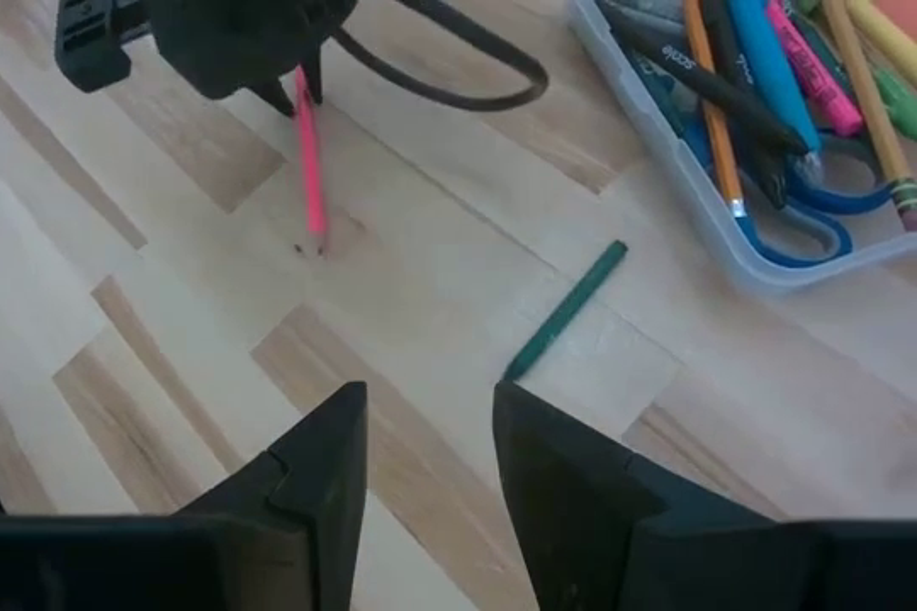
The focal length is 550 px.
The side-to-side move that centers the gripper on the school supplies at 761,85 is 6.5 in to the right.
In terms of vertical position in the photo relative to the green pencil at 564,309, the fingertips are further down.
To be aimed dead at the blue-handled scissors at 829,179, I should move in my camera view up.
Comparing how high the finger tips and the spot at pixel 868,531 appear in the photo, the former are higher.
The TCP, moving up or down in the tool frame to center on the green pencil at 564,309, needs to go 1.3 in down.
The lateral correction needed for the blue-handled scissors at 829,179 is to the right.
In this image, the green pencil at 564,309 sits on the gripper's right.
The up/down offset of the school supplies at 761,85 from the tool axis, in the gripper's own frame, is 2.5 in up.
